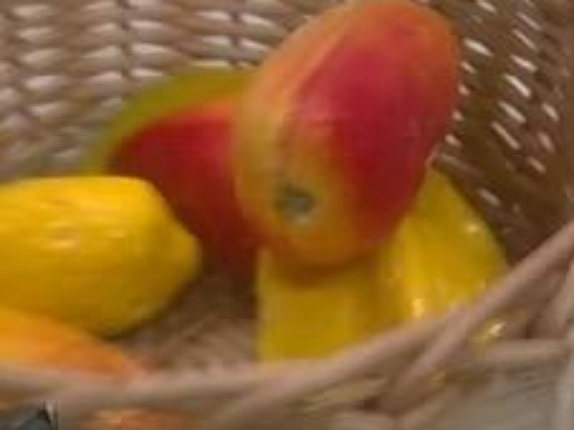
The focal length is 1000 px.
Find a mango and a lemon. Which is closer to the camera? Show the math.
Mango: pixel (347, 107), depth ≈ 21.8 cm
Lemon: pixel (94, 256), depth ≈ 25.8 cm
Comparison: 21.8 < 25.8
Answer: mango
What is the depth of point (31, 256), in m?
0.26
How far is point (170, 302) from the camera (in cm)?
27.3
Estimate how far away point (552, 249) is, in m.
0.15
